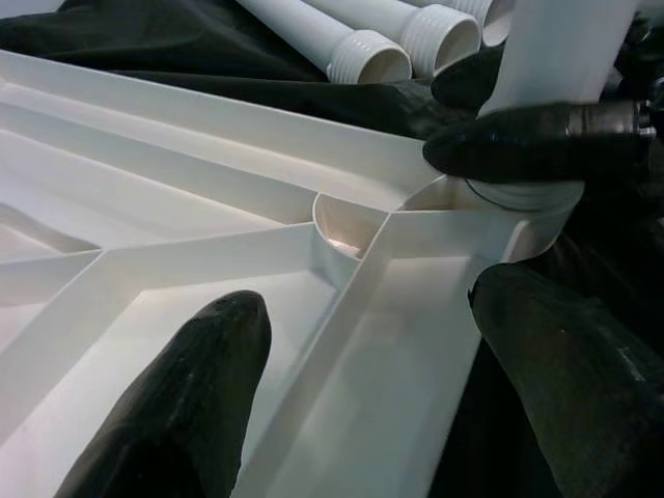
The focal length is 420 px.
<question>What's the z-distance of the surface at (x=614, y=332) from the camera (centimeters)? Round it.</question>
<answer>7 centimeters</answer>
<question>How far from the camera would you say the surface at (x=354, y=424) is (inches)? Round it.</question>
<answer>6 inches</answer>
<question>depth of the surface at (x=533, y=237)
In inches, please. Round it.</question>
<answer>7 inches</answer>
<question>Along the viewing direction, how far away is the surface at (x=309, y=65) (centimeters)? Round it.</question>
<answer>33 centimeters</answer>
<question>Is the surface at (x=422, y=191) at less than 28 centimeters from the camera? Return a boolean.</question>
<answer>true</answer>
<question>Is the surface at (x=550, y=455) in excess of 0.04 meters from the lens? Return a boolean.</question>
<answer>true</answer>
